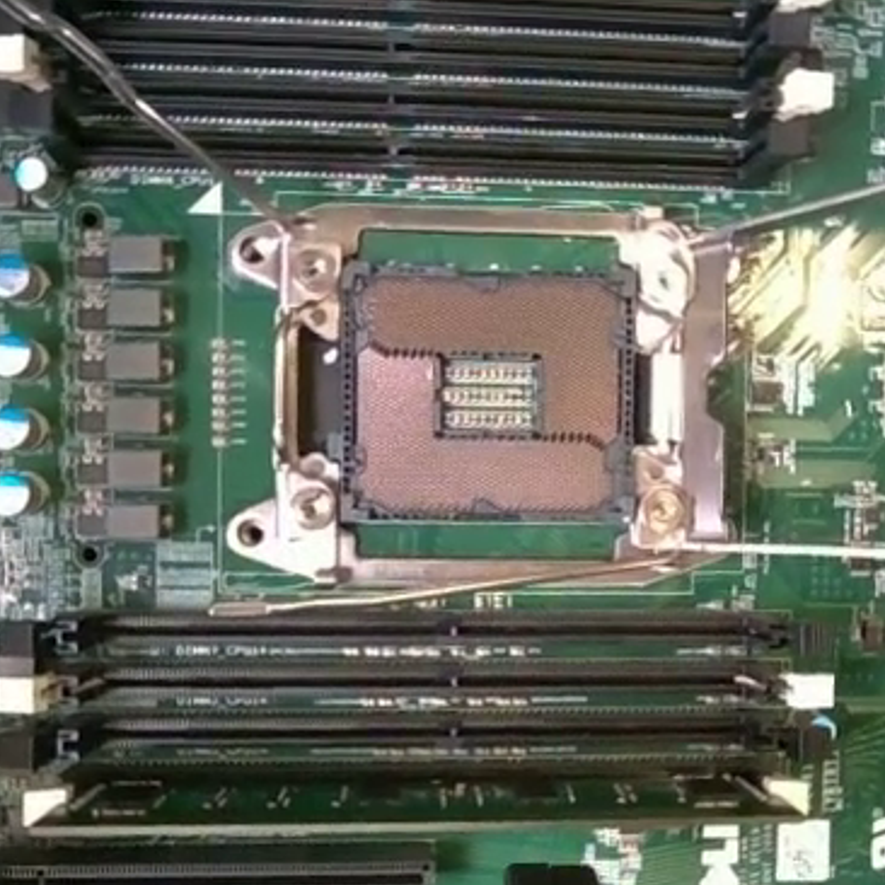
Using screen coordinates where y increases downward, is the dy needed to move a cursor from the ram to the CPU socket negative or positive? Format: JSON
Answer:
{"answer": "negative"}
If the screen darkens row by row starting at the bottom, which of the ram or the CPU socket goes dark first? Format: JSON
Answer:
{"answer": "the ram"}
